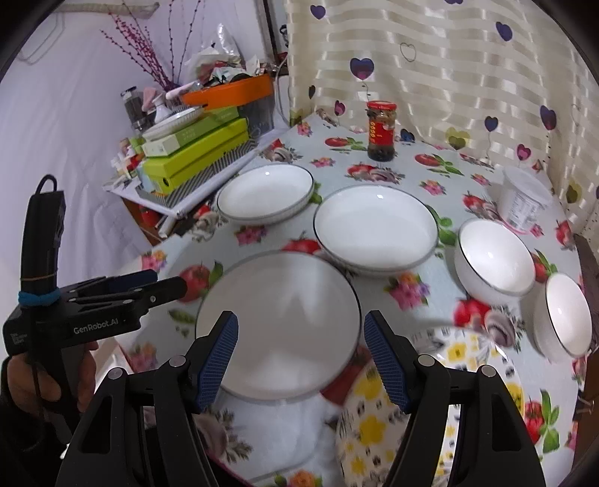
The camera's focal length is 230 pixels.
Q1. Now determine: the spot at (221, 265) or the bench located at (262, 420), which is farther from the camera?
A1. spot at (221, 265)

